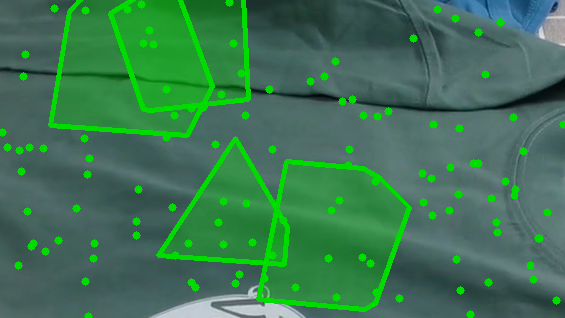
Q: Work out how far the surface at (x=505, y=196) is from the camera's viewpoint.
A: 39.1 centimetres
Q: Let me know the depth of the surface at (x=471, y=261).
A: 35.0 centimetres
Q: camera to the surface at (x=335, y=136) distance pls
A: 44.5 centimetres
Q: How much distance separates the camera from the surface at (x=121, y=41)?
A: 50.5 centimetres
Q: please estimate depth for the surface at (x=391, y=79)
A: 46.8 centimetres
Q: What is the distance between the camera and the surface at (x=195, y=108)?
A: 47.6 centimetres
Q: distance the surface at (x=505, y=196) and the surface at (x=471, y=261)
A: 5.4 centimetres
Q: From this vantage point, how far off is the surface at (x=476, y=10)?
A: 51.3 centimetres
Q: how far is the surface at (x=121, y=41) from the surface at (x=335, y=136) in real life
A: 13.9 centimetres
